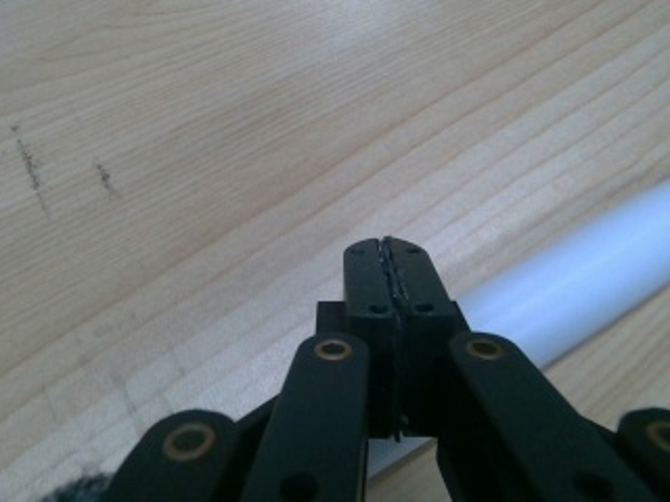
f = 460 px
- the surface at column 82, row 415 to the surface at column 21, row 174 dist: 84mm
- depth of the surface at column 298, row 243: 139mm
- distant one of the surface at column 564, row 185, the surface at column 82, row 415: the surface at column 564, row 185
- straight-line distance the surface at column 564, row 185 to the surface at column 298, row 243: 87mm
